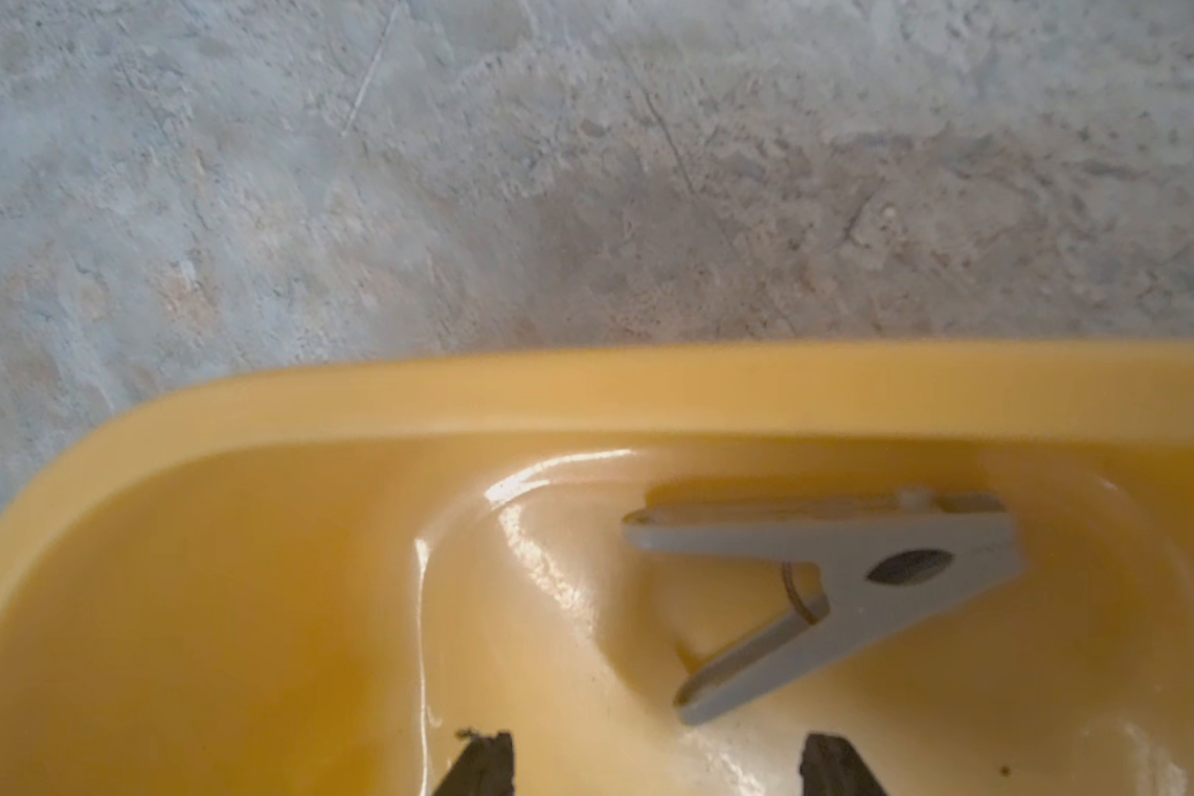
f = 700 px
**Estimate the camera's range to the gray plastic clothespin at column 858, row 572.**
10.3 cm

